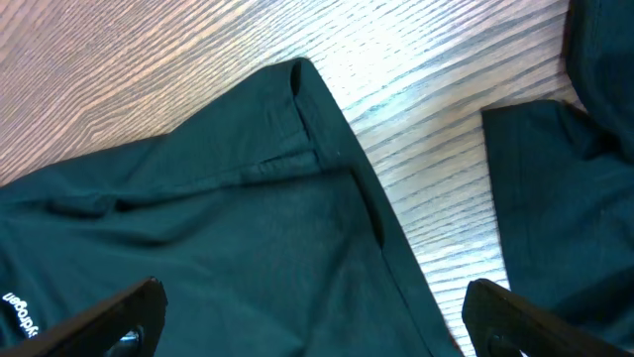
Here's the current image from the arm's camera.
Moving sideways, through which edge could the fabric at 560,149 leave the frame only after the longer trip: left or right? Left.
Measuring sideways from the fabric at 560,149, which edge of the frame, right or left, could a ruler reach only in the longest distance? Left.
